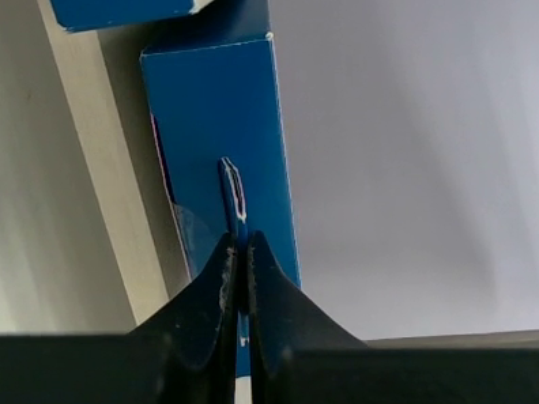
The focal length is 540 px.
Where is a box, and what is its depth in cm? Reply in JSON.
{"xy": [211, 65], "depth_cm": 13.4}
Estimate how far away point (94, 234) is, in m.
0.275
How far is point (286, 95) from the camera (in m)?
0.468
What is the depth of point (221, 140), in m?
0.143
